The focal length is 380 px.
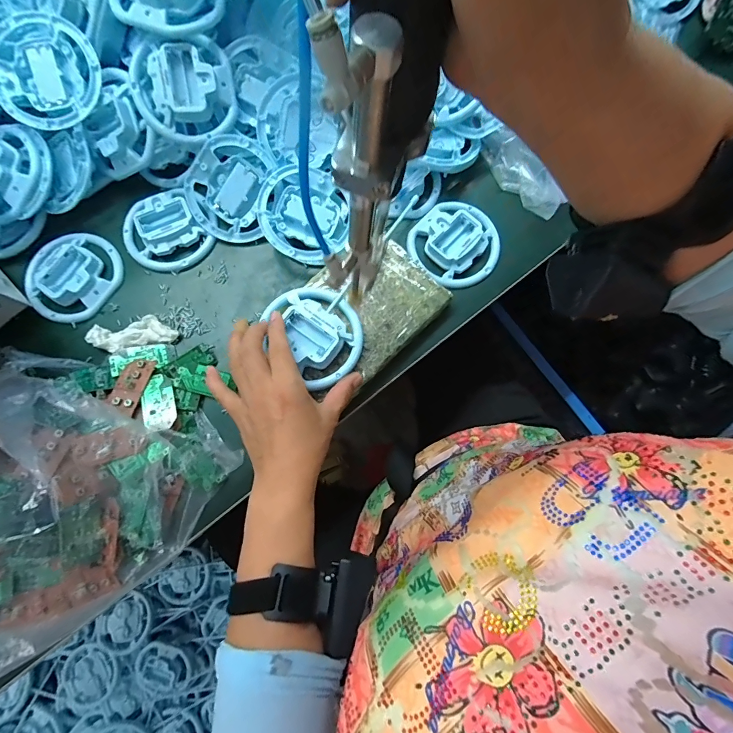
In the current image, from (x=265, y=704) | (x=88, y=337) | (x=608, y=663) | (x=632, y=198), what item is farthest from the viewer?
(x=88, y=337)

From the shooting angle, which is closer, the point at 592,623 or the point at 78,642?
the point at 592,623

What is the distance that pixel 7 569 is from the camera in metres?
0.342

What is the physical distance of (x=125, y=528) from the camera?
0.346 m

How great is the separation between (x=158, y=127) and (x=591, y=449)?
0.486 m

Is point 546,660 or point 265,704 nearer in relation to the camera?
point 546,660

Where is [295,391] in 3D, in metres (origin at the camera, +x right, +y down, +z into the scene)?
(-0.059, 0.021, 0.313)

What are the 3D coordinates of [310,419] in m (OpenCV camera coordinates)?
(-0.047, 0.044, 0.319)

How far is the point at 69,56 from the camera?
382 millimetres

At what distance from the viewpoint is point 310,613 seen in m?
0.282

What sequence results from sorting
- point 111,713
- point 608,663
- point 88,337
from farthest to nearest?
1. point 111,713
2. point 88,337
3. point 608,663

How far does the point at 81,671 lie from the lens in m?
0.682

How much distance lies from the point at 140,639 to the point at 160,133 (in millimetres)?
824

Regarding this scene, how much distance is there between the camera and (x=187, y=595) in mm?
736

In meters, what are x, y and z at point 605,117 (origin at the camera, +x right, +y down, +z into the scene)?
(0.087, -0.090, 0.137)

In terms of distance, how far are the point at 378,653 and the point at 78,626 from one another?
311 mm

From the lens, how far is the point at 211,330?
417 millimetres

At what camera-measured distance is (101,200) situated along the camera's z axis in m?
0.453

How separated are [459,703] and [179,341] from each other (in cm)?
39.2

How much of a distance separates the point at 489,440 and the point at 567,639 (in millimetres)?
299

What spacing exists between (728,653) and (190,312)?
458 millimetres

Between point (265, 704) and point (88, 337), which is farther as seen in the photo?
point (88, 337)

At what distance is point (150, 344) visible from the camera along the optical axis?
402 millimetres
